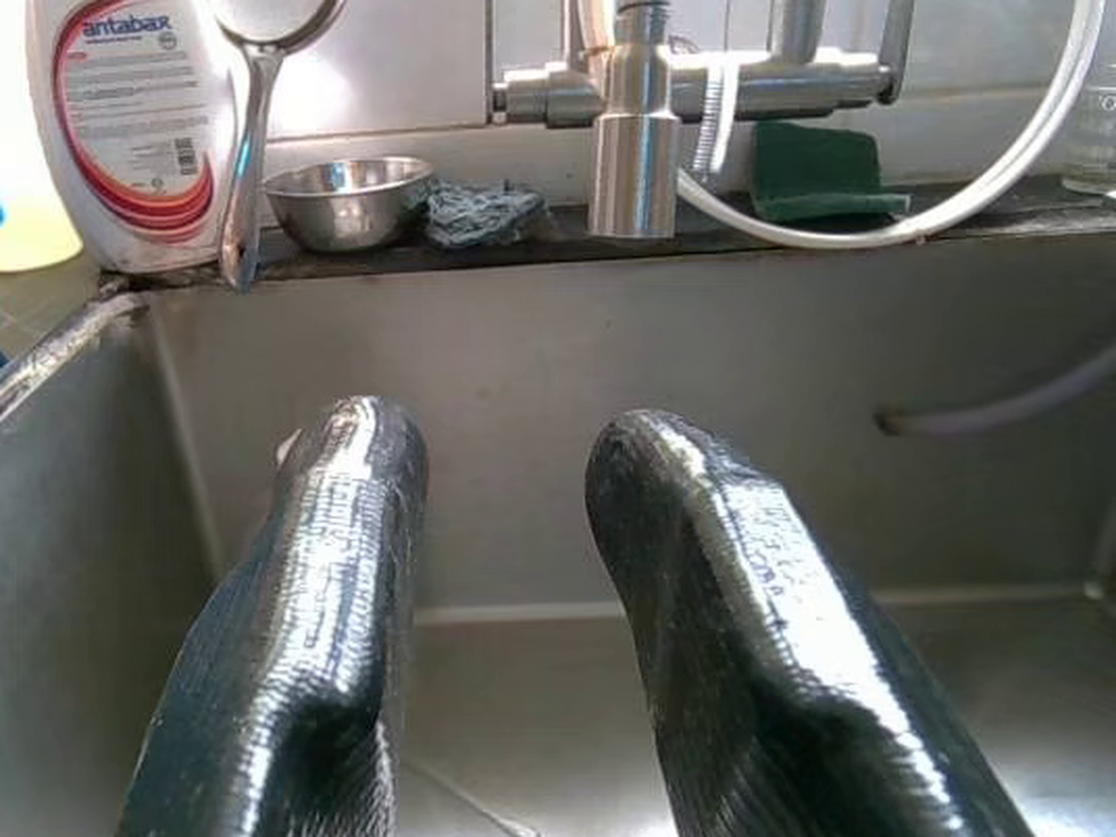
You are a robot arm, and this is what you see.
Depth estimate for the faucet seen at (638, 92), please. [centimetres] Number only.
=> 22
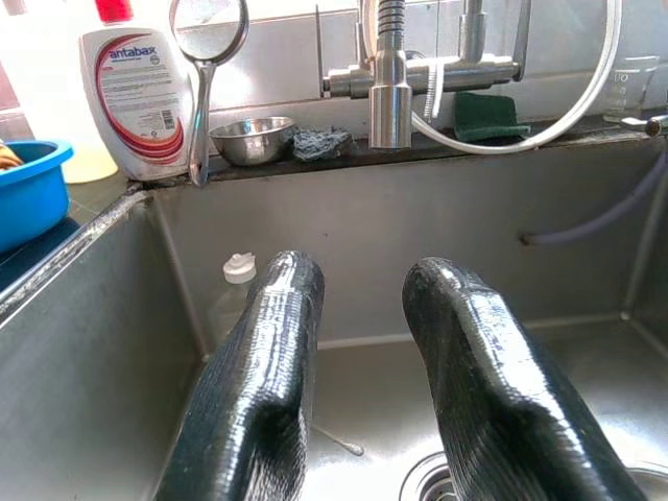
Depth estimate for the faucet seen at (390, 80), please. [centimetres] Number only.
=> 22
